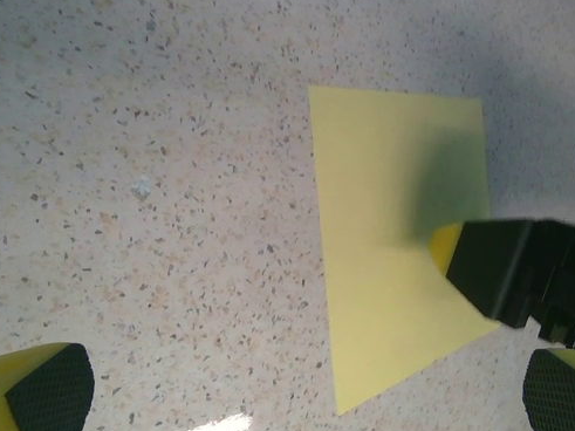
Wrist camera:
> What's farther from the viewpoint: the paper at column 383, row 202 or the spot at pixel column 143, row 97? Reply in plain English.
The paper at column 383, row 202 is further.
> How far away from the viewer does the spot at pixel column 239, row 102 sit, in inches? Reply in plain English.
8.8in, roughly.
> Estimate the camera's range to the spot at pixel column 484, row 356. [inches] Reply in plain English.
Close to 14.5in.
